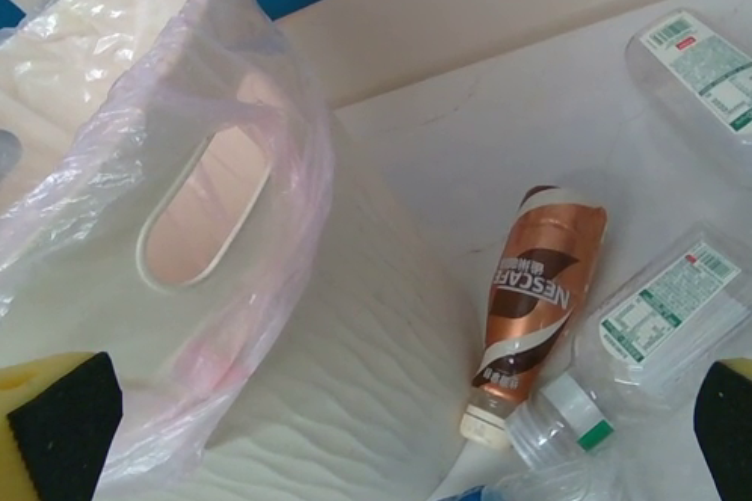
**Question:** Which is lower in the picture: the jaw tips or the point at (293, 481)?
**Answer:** The point at (293, 481)

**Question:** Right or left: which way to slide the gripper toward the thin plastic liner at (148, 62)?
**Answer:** left

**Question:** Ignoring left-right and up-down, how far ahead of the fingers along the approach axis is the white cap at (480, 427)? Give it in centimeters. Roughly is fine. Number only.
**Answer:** 17

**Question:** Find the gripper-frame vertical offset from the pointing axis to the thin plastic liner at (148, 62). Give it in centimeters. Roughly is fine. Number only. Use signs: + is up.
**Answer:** 2

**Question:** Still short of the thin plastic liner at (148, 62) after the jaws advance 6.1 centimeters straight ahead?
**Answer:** Yes

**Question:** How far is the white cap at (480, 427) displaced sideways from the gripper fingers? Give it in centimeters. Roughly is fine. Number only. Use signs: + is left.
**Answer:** -4

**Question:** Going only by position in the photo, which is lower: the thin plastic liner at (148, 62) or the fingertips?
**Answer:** The fingertips

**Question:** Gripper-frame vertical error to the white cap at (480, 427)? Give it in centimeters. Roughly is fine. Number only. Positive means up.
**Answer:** -22

